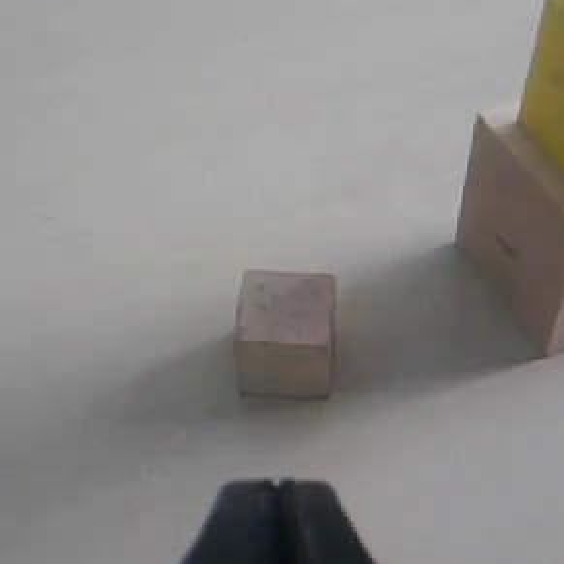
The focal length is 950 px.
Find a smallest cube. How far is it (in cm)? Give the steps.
Position in the image: (285, 313)
Endpoints: (281, 395), (286, 273)
Size in the image = sqrt((286 - 281)^2 + (395 - 273)^2) = 122 px
Real size: about 5.2 cm
Depth = focal length * real size / size in the image = 950 * 5.2 / 122 = 40.5 cm
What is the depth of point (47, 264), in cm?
46.9
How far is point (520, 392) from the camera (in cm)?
41.1
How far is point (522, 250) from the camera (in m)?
0.412
